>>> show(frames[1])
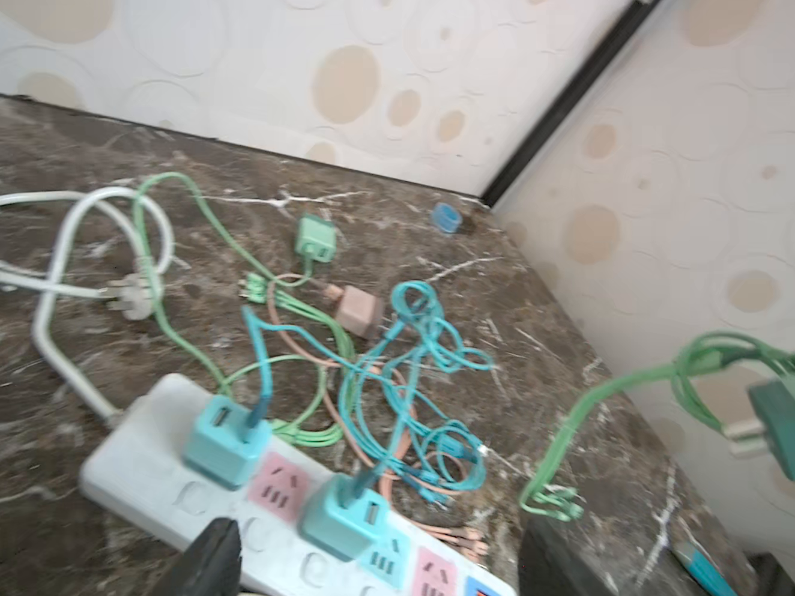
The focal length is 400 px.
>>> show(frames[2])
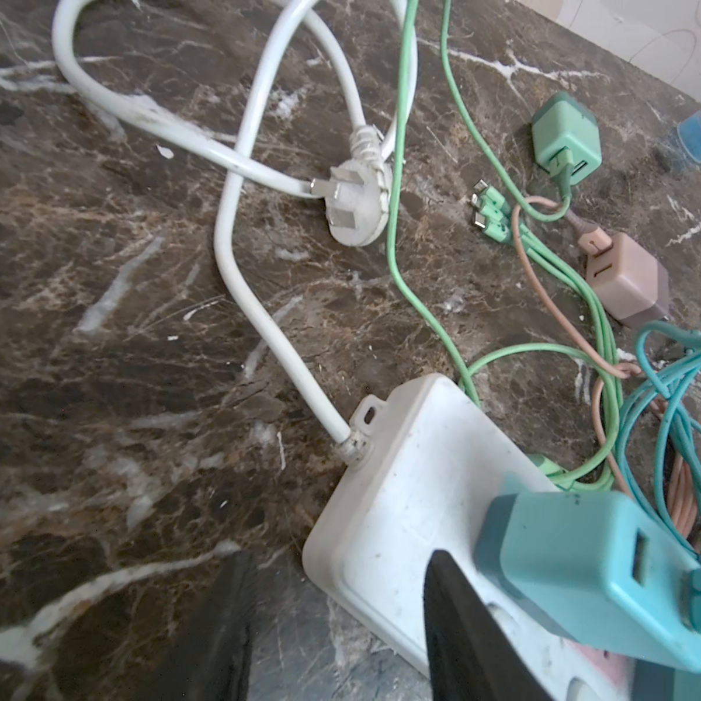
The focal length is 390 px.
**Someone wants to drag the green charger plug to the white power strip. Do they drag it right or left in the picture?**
Left

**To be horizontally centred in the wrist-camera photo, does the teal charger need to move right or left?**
Left

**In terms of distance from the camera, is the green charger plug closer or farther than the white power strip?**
Farther

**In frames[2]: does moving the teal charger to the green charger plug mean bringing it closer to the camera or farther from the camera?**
Farther

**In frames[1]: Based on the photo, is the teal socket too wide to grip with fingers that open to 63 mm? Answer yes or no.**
No

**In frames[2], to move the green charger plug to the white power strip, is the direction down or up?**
Down

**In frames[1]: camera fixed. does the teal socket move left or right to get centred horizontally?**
Right

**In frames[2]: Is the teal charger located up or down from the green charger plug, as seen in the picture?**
Down

